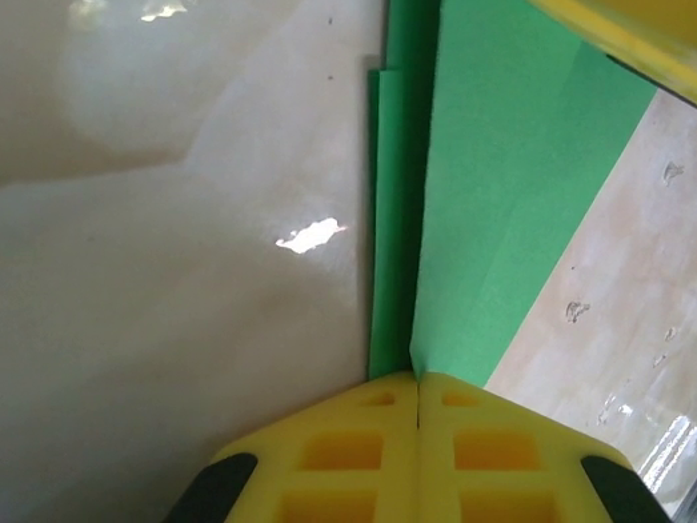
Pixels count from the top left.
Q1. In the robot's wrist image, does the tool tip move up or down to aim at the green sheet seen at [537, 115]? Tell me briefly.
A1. Direction: up.

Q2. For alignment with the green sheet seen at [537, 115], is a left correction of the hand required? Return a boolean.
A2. False

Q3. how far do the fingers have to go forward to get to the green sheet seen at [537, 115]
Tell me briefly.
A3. Roughly 0.026 m ahead of the tips.

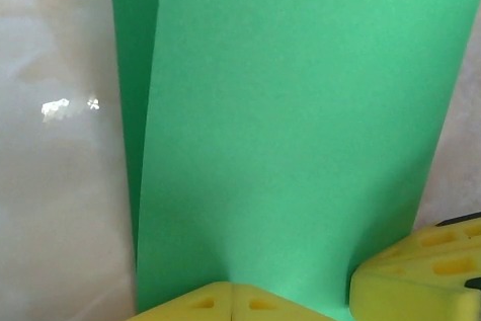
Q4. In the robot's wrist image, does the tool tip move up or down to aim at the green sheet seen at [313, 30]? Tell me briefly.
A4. Direction: up.

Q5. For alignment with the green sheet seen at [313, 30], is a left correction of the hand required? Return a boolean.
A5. False

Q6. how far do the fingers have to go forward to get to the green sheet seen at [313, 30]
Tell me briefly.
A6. Roughly 0.010 m ahead of the tips.

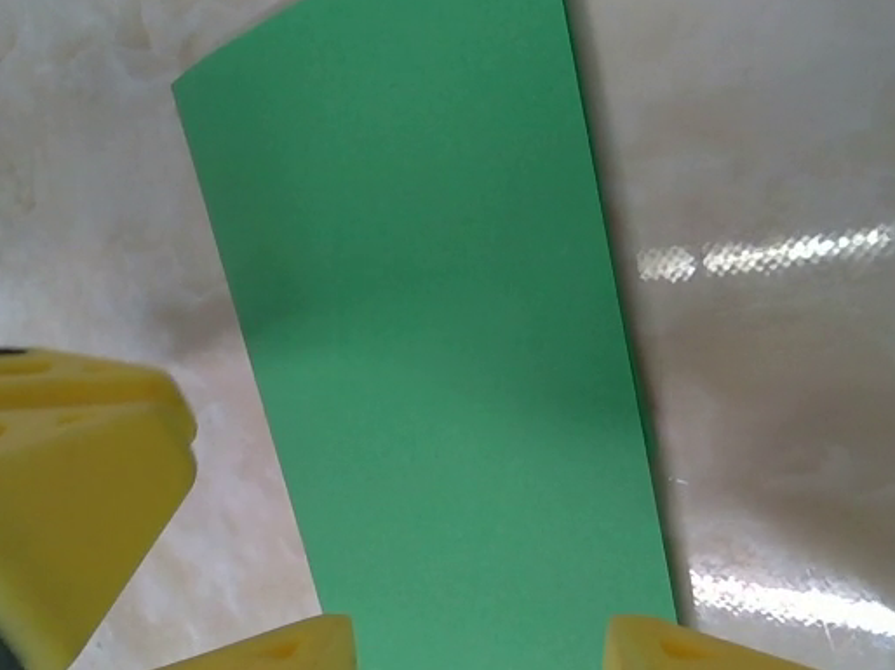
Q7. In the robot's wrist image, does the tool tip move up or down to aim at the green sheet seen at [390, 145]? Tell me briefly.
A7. Direction: up.

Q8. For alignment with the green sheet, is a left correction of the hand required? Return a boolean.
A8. True

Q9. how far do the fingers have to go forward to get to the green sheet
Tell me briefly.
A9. Roughly 0.071 m ahead of the tips.

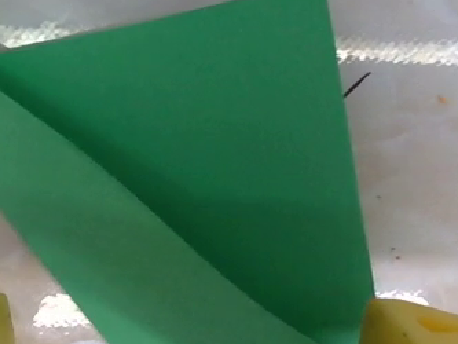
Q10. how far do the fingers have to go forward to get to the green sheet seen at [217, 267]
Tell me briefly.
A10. Roughly 0.011 m ahead of the tips.

